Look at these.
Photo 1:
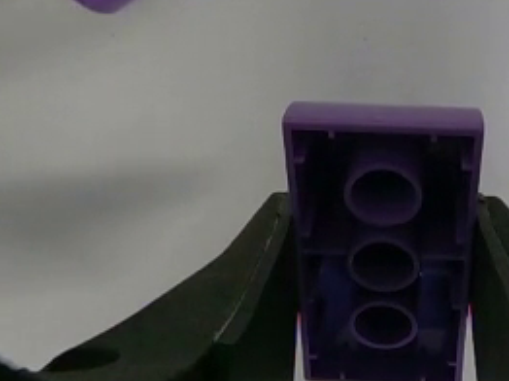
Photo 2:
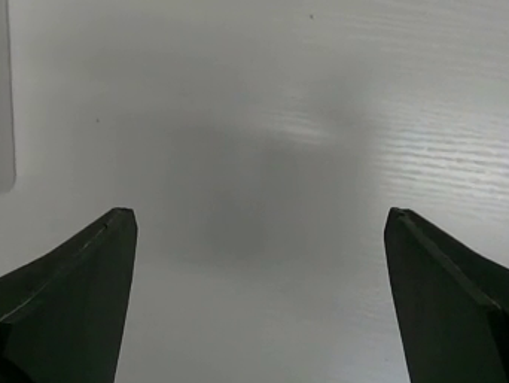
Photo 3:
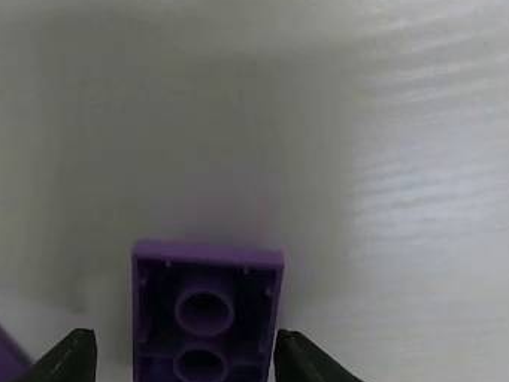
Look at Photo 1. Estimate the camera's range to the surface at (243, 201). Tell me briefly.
30.0 cm.
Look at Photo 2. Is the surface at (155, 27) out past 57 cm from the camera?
No
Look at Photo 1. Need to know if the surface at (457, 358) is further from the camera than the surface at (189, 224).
No
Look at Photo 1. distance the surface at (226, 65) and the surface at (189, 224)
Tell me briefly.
They're about 7.0 cm apart.
